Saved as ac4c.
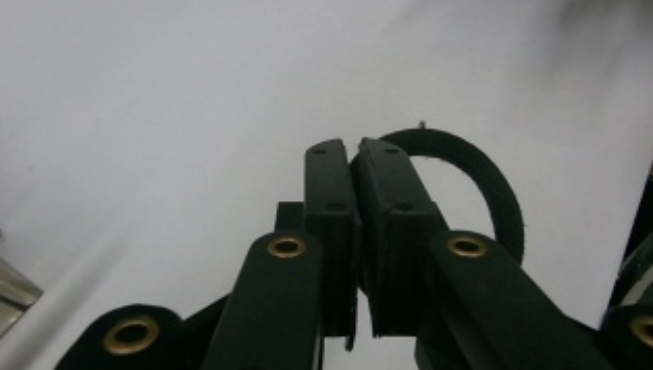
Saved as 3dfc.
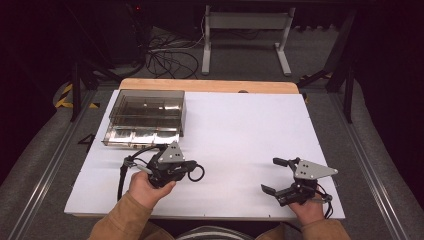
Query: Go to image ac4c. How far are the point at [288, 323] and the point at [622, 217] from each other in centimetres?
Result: 22.8
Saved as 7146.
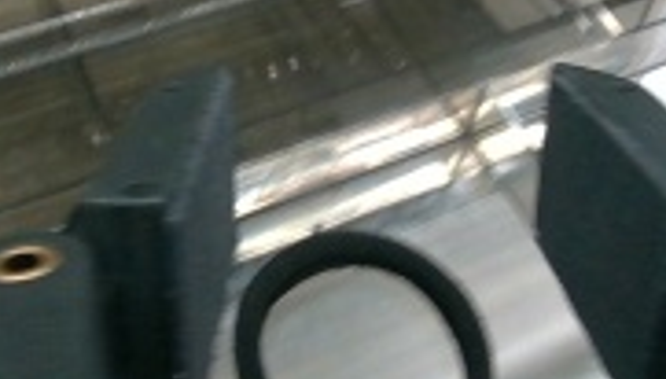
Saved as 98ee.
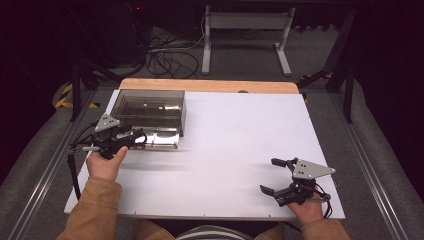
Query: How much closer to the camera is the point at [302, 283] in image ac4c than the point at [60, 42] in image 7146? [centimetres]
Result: 8.6
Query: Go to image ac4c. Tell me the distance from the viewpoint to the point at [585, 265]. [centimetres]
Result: 21.6
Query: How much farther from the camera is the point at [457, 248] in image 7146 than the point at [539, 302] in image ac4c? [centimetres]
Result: 17.7
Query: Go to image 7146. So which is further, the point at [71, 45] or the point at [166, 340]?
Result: point at [71, 45]
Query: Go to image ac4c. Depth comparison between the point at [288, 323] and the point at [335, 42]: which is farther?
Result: point at [335, 42]
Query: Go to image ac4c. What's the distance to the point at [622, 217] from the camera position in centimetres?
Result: 22.7
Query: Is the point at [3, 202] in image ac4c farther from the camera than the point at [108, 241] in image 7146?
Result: Yep
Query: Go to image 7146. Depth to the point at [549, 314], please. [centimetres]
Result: 22.9
